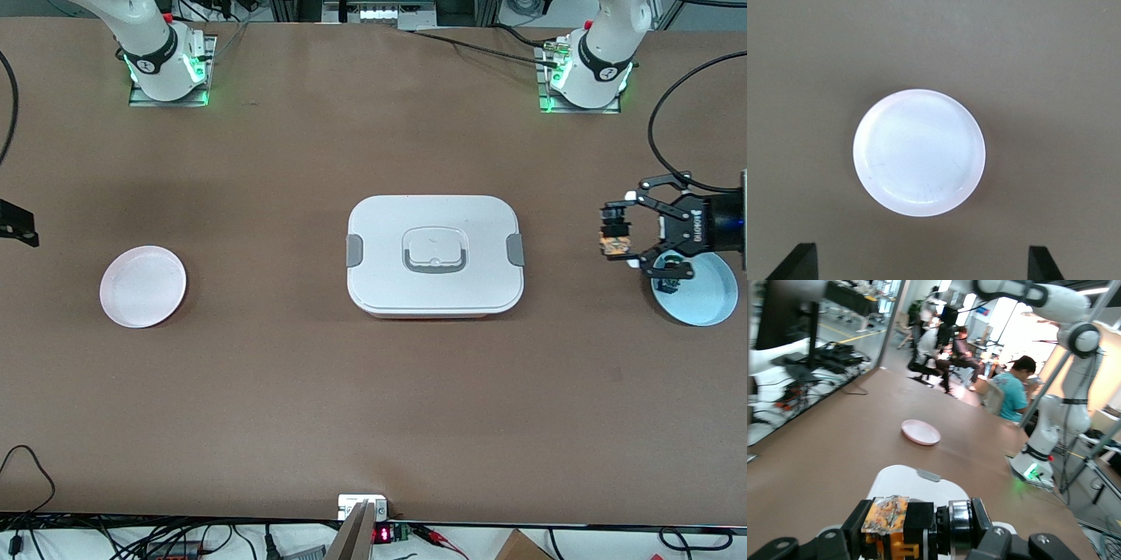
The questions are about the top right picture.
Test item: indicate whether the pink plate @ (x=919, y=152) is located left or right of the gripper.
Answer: left
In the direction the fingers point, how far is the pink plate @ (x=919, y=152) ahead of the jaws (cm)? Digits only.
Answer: 35
